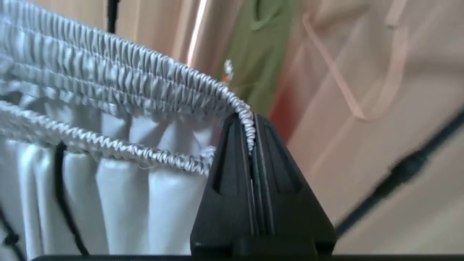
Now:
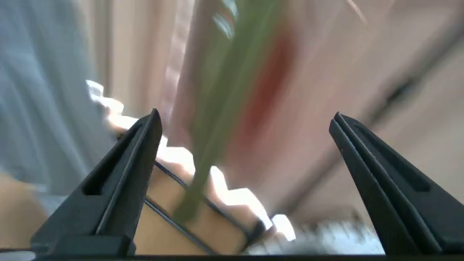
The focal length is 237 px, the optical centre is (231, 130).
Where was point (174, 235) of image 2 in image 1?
out of view
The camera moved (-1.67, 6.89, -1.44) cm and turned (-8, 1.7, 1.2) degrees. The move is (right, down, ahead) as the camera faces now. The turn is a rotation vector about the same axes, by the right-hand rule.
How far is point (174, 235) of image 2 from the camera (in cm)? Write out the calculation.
In image 1: out of view, so can't triangulate
Estimated depth ≈ 82.0 cm
